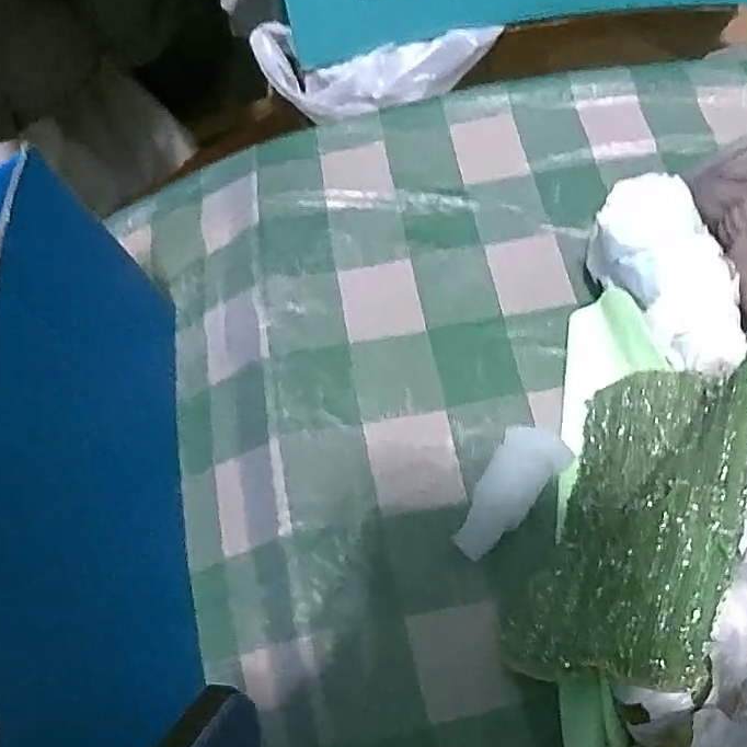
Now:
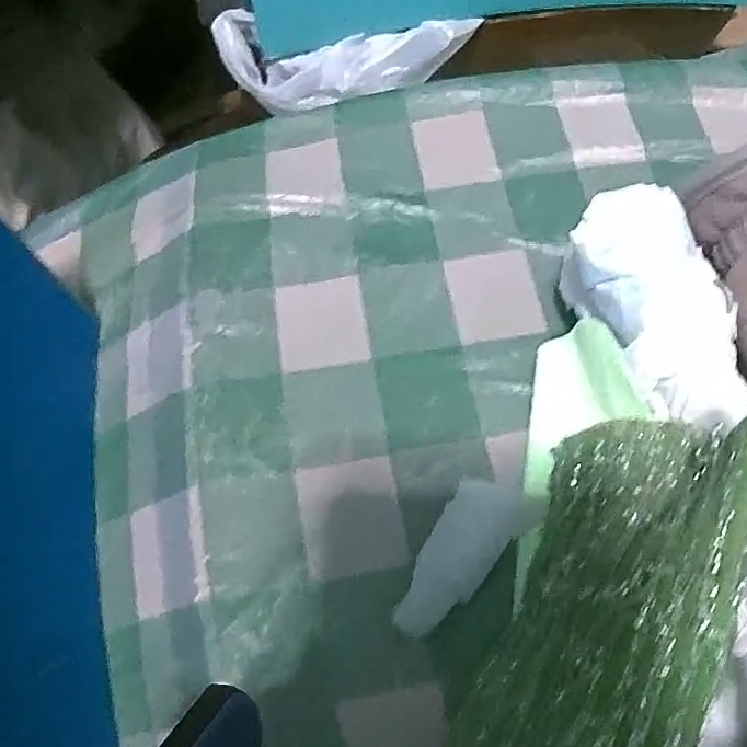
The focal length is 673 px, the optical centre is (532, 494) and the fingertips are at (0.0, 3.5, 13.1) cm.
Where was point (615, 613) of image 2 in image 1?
[642, 521]
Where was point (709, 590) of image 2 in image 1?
[719, 496]
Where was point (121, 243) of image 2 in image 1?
[191, 237]
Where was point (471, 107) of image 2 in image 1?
[502, 111]
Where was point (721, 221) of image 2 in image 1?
[724, 202]
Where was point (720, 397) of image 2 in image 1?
[725, 348]
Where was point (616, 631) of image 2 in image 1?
[643, 534]
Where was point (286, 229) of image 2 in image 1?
[343, 221]
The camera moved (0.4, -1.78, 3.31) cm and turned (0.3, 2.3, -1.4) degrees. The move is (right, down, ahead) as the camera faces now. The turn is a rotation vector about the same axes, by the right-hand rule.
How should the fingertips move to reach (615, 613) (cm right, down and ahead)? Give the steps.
In image 1: (642, 521)
Lens distortion: small
Corrected for the turn = (642, 521) rotated by (-0.3, -2.3, 1.4) degrees = (614, 527)
Disparity in y = 527 - 613 = -86 px
Pixels from centre = 527 - 494 = 33 px
Depth = (focal length · move down - pixels from centre · move ahead) / disparity = (673 · (-1.78) - 33 · 3.31) / (-86) = (-1197.94 - 109.23) / (-86) = -1307.17 / (-86) = 15.2 cm
Right of the camera = (x - centre x) · depth / focal length = (615 - 532) · 15.2 / 673 = 1.9 cm
Down from the camera = (y - centre y) · depth / focal length = (613 - 494) · 15.2 / 673 = 2.7 cm
Offset = (right, down, depth) - fingertips = (1.9, 2.7, 15.2) - (0.0, 3.5, 13.1) = (1.9, -0.8, 2.1) cm
Between the fingers? no
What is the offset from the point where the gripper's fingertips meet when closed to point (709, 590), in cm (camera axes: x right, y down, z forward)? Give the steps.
In image 1: (719, 496)
Lens distortion: small
Corrected for the turn = (719, 496) rotated by (-0.3, -2.3, 1.4) degrees = (690, 504)
Disparity in y = 504 - 590 = -86 px
Pixels from centre = 504 - 494 = 10 px
Depth = (focal length · move down - pixels from centre · move ahead) / disparity = (673 · (-1.78) - 10 · 3.31) / (-86) = (-1197.94 - 33.1) / (-86) = -1231.04 / (-86) = 14.3 cm
Right of the camera ≈ 3.9 cm
Down from the camera ≈ 2.1 cm
Offset = (right, down, depth) - fingertips = (3.9, 2.1, 14.3) - (0.0, 3.5, 13.1) = (3.9, -1.4, 1.2) cm
Between the fingers? no
